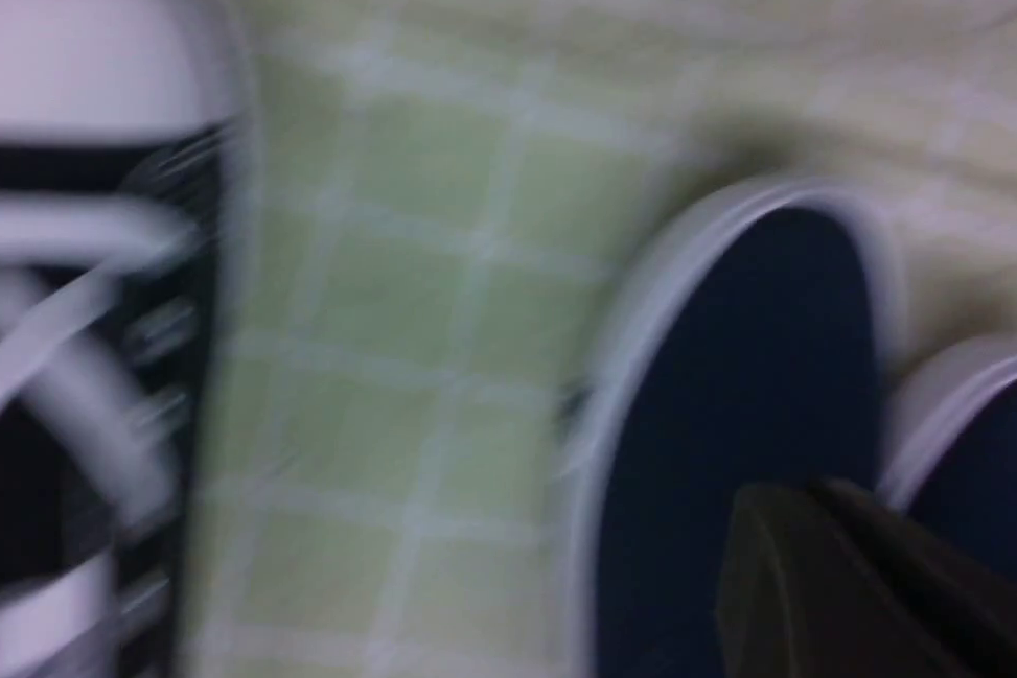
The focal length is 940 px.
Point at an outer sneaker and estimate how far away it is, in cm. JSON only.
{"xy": [731, 400], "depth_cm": 27.5}
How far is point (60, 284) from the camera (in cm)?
20.5
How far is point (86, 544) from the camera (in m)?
0.202
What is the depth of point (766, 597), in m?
0.096
